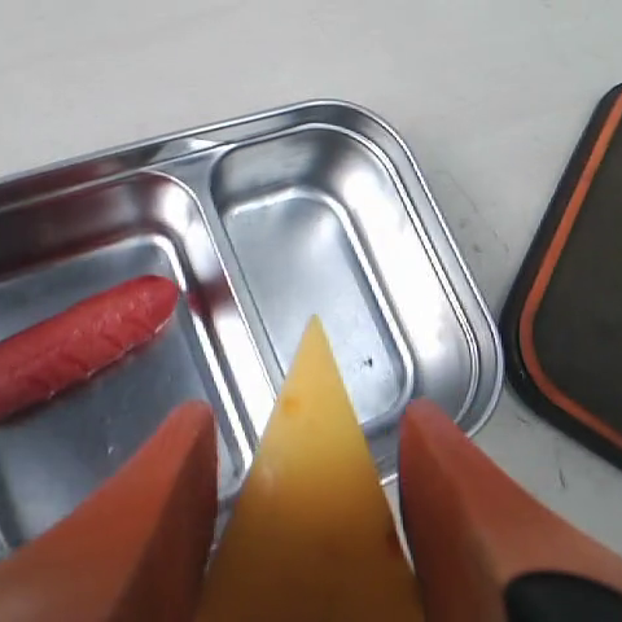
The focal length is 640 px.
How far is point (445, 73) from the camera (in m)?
0.369
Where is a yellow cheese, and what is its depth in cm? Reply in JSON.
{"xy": [309, 550], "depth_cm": 9.5}
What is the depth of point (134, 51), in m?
0.323
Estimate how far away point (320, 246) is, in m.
0.318
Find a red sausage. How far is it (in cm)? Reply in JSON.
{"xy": [49, 357], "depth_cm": 24.9}
